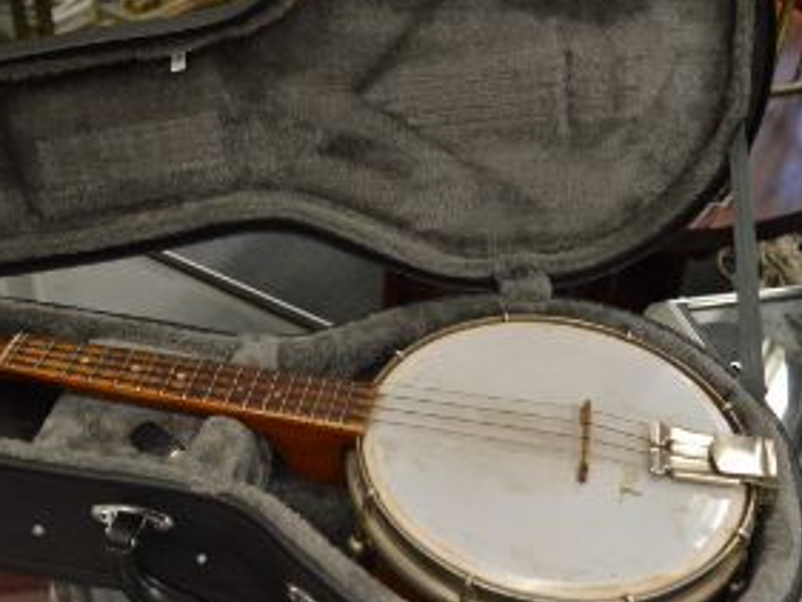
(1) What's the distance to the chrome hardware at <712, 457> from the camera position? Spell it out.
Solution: twenty-nine inches
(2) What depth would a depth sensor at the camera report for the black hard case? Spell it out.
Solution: thirty-four inches
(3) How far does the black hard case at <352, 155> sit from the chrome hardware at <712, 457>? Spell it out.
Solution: eleven inches
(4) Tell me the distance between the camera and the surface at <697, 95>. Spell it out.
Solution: thirty-three inches
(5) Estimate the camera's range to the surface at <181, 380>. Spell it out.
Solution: thirty-two inches
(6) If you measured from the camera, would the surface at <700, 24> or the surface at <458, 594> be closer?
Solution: the surface at <458, 594>
